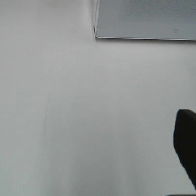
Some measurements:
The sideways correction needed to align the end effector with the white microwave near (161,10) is 15.9 centimetres to the right.
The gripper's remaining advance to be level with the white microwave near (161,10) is 38.5 centimetres.
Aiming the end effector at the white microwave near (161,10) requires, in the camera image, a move up.
